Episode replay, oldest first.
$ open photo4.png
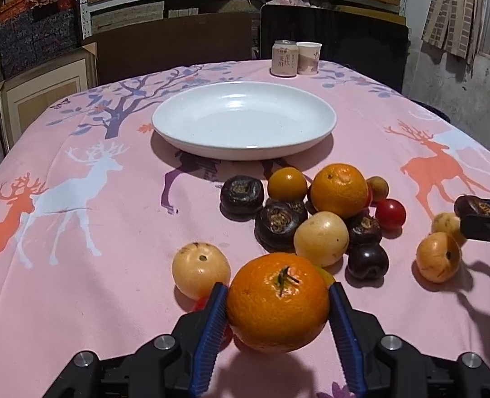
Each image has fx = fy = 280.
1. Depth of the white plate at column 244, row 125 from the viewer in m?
Estimated at 0.393 meters.
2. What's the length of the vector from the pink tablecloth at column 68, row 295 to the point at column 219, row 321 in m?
I get 0.160 meters.
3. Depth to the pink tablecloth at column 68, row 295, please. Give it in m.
Maybe 0.183 meters.
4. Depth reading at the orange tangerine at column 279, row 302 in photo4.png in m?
The depth is 0.098 meters.
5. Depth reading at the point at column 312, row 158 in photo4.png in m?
It's roughly 0.336 meters from the lens.
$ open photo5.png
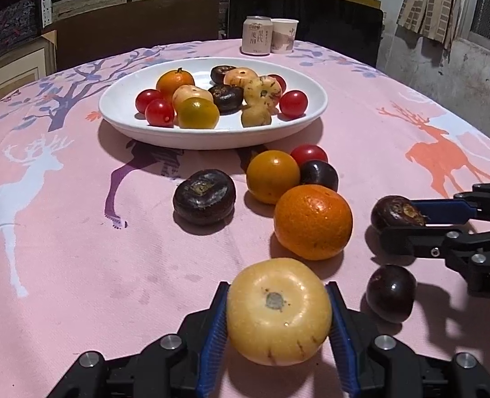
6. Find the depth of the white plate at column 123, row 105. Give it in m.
It's roughly 0.293 meters from the lens.
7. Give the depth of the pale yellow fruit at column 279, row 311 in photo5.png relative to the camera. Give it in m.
About 0.089 meters from the camera.
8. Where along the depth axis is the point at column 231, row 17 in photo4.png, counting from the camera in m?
That's 1.248 meters.
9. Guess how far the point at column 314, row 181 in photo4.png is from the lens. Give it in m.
About 0.218 meters from the camera.
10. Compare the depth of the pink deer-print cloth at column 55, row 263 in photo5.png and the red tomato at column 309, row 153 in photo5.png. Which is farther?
The more distant is the red tomato.
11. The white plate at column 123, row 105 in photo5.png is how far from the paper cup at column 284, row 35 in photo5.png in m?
Close to 0.436 meters.
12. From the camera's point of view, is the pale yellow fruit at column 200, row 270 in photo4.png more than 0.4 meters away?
no
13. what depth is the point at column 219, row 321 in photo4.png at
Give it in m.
It's about 0.099 meters away.
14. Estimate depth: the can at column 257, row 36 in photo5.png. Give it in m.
The camera is 0.529 meters from the can at column 257, row 36 in photo5.png.
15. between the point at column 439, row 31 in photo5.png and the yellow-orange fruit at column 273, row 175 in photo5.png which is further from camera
The point at column 439, row 31 in photo5.png, by depth.
